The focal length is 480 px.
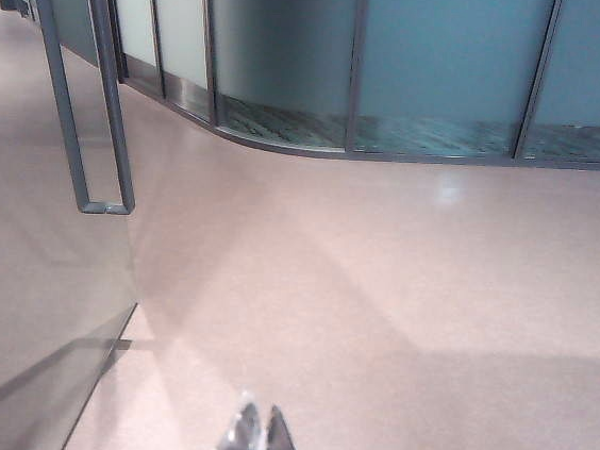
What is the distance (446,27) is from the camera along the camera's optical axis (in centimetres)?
241.6

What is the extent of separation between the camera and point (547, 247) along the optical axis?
1894 millimetres

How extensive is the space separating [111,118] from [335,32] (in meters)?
1.657

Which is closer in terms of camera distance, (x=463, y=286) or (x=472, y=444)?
(x=472, y=444)

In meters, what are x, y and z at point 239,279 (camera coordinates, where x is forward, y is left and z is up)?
(1.636, 0.204, -0.184)

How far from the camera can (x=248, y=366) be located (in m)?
1.268

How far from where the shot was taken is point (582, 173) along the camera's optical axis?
2.636 m

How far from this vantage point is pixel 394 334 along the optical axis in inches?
55.00

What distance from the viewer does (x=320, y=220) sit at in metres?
2.049

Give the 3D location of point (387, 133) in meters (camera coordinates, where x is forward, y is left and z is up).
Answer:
(2.721, -0.495, 0.516)

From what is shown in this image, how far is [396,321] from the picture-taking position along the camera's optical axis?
4.757 feet

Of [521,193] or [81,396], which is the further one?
[521,193]

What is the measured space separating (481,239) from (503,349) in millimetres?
673

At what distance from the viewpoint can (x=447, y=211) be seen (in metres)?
2.164

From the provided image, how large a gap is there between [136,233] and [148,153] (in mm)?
895

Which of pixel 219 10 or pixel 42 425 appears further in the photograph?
pixel 219 10

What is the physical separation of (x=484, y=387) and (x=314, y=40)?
1926mm

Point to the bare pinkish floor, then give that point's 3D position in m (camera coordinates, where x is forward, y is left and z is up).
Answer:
(383, 294), at (1.585, -0.276, -0.228)
